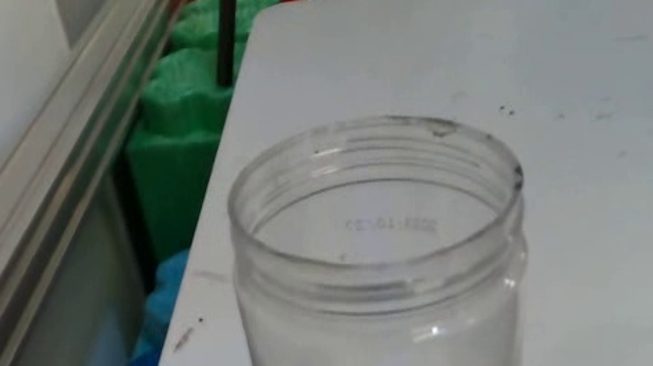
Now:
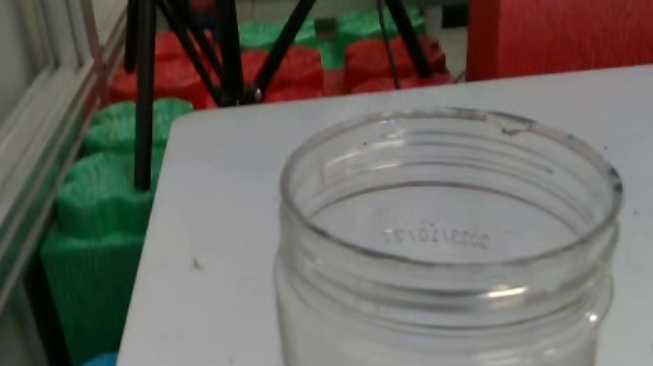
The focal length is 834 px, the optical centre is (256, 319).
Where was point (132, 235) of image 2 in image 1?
[213, 133]
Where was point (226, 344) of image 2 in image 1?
hidden
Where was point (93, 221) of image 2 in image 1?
[176, 119]
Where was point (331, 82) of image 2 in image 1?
out of view
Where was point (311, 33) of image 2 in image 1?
out of view
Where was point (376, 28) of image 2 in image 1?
out of view
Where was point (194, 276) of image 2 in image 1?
hidden
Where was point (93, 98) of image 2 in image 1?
out of view
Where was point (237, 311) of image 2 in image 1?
hidden
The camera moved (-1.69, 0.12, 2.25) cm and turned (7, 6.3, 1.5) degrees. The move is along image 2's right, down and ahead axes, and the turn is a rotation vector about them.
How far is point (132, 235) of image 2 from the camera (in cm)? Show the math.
Same point in image 1: (213, 133)
Lens distortion: small
With the camera's turn undone = (213, 133) rotated by (-7, -6.3, -1.5) degrees = (118, 239)
Parallax in x = 118 − 132 = -14 px
Pixels from centre = 118 − 256 = -138 px
Depth = (focal length × move right − pixels from centre × move ahead) / parallax = (834 × (-1.69) − (-138) × 2.25) / (-14) = (-1409.46 − (-310.5)) / (-14) = -1098.96 / (-14) = 78.5 cm
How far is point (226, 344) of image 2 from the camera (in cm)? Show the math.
Same point in image 1: hidden, so can't triangulate
Depth by eye ≈ 46.9 cm
